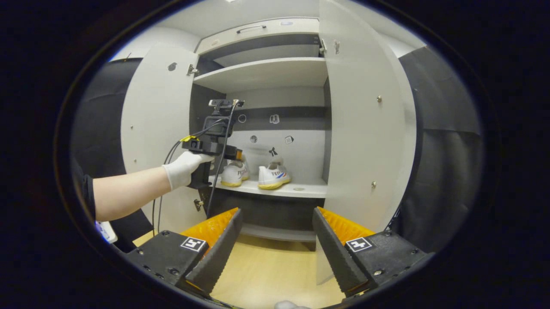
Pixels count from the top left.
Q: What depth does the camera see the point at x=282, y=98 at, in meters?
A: 0.589
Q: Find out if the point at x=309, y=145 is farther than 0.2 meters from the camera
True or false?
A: True.
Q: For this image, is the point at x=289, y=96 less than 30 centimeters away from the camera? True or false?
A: False.
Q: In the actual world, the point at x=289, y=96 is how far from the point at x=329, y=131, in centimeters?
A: 26.8
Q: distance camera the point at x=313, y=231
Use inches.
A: 17.0
